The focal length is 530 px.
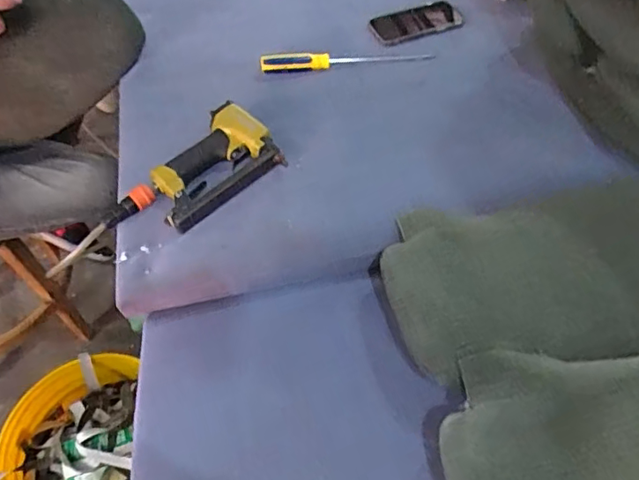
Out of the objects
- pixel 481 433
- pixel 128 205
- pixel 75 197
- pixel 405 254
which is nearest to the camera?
pixel 481 433

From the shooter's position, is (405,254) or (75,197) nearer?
(405,254)

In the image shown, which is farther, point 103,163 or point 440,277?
point 103,163

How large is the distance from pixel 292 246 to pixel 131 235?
211mm

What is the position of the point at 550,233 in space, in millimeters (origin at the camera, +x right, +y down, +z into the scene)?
(272, -8, 625)

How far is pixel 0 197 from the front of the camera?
2.959ft

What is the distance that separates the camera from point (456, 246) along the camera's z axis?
0.63 m

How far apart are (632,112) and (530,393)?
0.45 m

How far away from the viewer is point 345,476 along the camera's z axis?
56.0cm

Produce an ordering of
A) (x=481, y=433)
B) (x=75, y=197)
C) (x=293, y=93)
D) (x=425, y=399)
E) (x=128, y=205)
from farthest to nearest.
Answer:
(x=75, y=197) → (x=293, y=93) → (x=128, y=205) → (x=425, y=399) → (x=481, y=433)

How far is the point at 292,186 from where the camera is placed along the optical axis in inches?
29.17

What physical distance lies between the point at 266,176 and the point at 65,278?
839 millimetres

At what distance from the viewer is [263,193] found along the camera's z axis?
73.0 cm

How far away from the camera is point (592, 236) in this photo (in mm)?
619

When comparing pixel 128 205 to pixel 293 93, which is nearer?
pixel 128 205

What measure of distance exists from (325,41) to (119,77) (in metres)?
0.38

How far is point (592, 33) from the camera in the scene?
2.391 feet

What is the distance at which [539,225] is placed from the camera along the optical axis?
62.9cm

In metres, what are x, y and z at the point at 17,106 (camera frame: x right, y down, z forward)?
(-0.518, -0.229, 0.909)

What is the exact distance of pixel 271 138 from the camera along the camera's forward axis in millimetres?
744

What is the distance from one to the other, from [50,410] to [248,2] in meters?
0.89

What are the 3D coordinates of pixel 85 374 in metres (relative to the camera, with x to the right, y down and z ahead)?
(-0.472, 0.271, 1.067)

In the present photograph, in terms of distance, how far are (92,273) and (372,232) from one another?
1.11m
